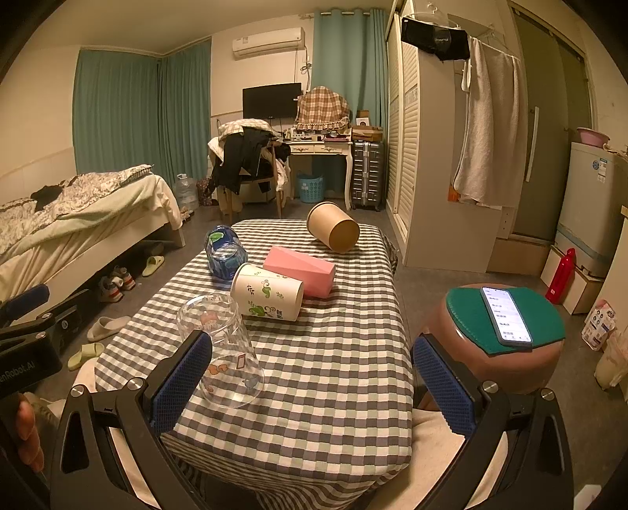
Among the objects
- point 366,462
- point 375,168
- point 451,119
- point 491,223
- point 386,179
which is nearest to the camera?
point 366,462

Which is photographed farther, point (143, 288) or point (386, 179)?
point (386, 179)

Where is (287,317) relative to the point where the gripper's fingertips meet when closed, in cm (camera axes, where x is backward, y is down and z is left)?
(-16.6, 3.0, 3.4)

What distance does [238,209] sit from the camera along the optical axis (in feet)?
7.282

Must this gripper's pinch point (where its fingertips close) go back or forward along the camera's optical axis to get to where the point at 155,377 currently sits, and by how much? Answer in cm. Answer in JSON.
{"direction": "back", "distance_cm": 6.5}

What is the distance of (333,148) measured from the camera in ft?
7.252

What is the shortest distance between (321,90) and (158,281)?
8.206 feet

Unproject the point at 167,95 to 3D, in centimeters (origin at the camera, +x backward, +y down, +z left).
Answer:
(-251.4, -258.4, 225.2)

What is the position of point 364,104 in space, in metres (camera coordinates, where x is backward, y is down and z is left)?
(-2.273, -1.803, -0.569)

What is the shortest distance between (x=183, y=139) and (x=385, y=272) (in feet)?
12.220

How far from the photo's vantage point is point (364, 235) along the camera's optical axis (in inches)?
22.44

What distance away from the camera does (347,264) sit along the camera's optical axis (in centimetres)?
44.9

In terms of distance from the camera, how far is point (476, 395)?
0.185 feet

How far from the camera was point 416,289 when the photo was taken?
124.3 centimetres

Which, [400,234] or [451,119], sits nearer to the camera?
[451,119]

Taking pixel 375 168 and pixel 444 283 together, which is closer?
pixel 444 283

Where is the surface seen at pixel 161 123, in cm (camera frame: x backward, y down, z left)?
(-271.6, -216.0, 235.8)

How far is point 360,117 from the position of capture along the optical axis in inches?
91.69

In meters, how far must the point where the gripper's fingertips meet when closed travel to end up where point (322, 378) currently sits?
0.135

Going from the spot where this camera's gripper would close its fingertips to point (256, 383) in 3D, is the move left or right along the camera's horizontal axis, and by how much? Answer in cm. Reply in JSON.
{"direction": "left", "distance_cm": 5.7}

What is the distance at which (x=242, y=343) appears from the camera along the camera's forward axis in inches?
7.56

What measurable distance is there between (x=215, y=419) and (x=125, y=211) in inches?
56.53

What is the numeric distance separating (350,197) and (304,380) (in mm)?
2398

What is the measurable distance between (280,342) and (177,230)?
176.2cm

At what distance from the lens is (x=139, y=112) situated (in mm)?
2219

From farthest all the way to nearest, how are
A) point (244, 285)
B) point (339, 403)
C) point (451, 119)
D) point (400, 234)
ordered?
1. point (400, 234)
2. point (451, 119)
3. point (244, 285)
4. point (339, 403)

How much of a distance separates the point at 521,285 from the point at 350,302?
1.599m
